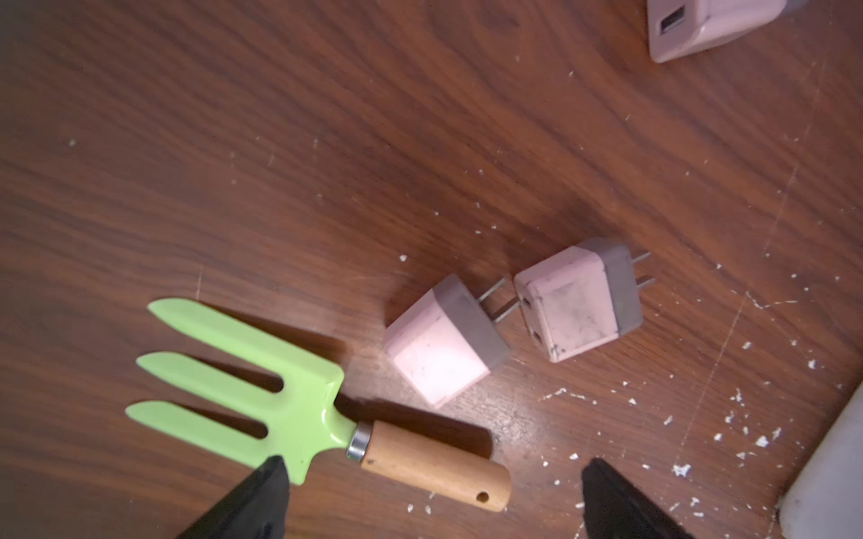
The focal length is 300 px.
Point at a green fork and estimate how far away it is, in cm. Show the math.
Pixel: (307, 427)
Edges: (147, 354), (508, 498)
Size in the image = sqrt((508 - 147)^2 + (498 - 354)^2) = 389 px
Actual size ≈ 18.8 cm
Depth = focal length * actual size / size in the image = 300 * 18.8 / 389 = 14.5 cm
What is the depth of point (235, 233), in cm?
13.2
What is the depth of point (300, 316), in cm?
14.5
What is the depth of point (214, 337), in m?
0.138
